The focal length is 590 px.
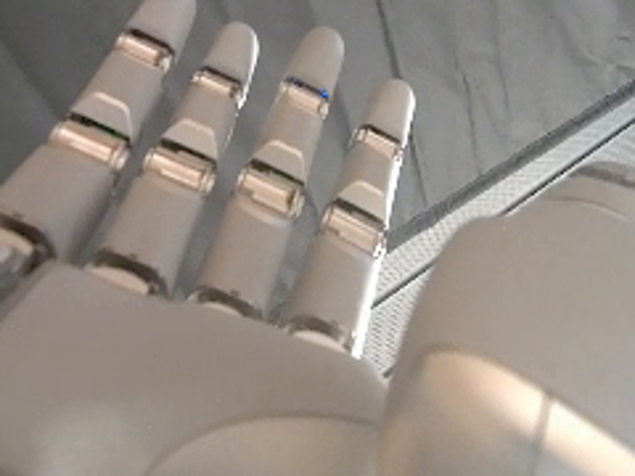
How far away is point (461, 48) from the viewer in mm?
719

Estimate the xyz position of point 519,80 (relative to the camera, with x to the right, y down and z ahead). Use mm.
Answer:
(270, -198, 787)

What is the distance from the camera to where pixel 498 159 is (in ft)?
2.780

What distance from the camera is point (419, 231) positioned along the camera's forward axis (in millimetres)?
849

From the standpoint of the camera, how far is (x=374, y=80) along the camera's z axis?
0.692m

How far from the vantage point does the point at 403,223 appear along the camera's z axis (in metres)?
0.830

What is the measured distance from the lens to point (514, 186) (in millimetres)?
884

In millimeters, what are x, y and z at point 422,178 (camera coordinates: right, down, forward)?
(140, -78, 801)

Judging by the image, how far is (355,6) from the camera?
0.626m

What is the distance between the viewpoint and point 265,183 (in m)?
0.118

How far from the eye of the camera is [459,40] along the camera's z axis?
71.1 centimetres
